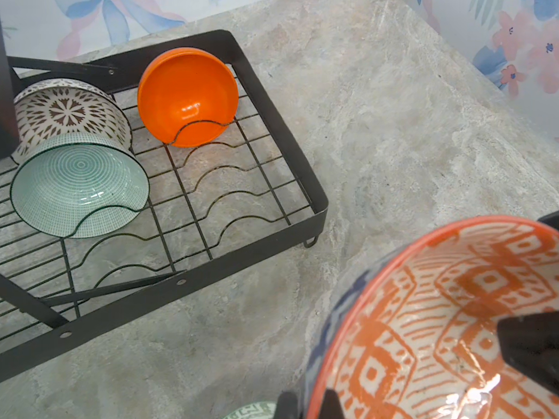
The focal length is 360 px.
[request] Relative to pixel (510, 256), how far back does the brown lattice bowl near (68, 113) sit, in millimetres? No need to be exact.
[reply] roughly 241 mm
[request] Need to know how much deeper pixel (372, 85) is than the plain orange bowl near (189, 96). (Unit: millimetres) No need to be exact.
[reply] roughly 98 mm
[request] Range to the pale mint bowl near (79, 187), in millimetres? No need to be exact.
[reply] roughly 387 mm
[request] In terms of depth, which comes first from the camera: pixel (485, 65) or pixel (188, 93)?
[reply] pixel (188, 93)
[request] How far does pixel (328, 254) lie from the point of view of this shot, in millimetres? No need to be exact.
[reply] roughly 404 mm
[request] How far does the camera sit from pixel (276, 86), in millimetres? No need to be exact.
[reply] roughly 524 mm
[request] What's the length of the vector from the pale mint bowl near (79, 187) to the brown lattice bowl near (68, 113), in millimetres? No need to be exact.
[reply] roughly 70 mm
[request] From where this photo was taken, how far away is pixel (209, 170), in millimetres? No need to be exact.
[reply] roughly 433 mm
